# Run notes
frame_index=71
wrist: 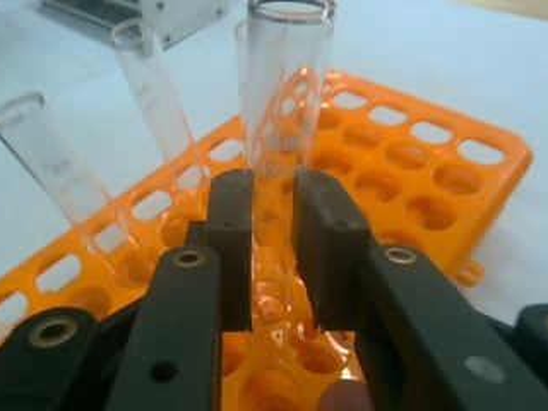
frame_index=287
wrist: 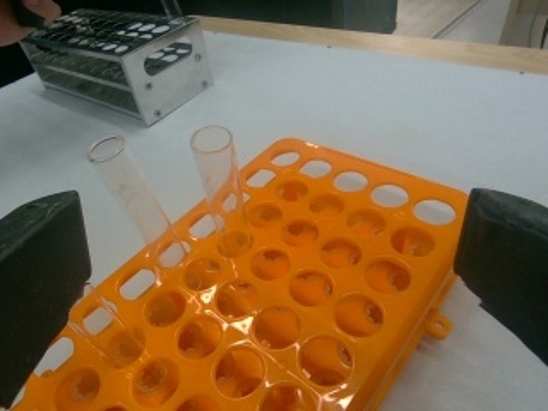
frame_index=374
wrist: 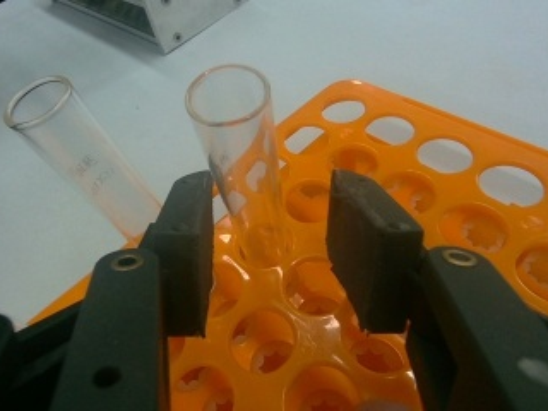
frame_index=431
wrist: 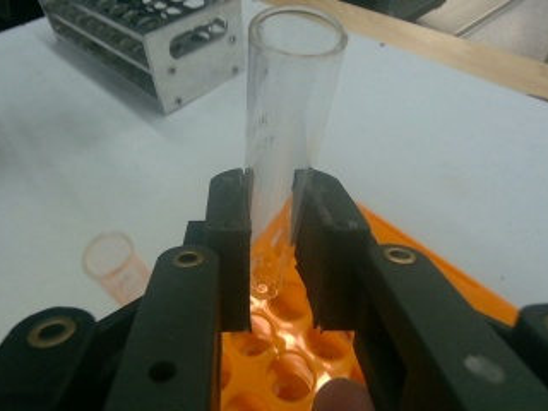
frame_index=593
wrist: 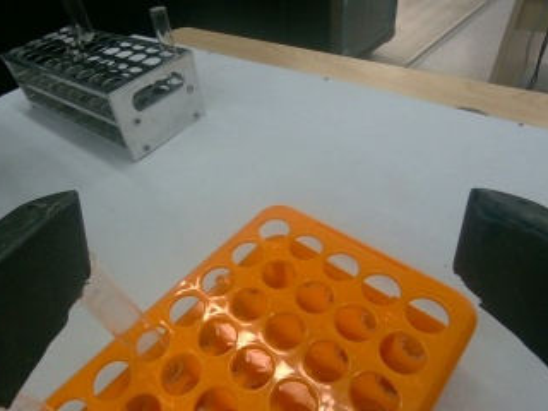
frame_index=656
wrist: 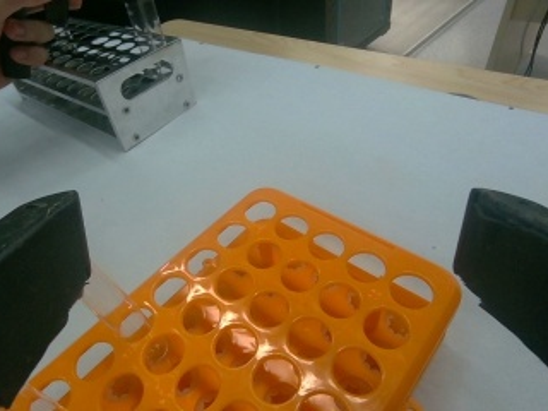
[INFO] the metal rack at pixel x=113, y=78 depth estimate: 0.318 m
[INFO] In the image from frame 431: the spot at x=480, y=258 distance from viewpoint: 0.231 m
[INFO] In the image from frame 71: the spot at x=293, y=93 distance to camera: 0.074 m
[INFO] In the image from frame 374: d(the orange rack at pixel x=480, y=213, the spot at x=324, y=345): 0.064 m
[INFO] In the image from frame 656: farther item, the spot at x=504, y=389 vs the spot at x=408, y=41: the spot at x=408, y=41
